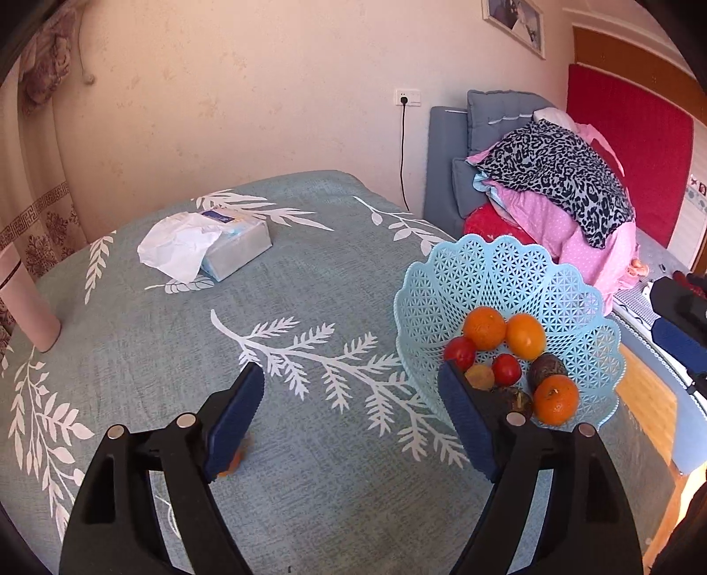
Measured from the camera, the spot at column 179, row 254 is 27.0 centimeters away.
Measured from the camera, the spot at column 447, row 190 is 136.5 centimeters away.
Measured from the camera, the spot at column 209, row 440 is 6.5 centimeters away.
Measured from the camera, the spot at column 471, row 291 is 25.9 centimeters away.
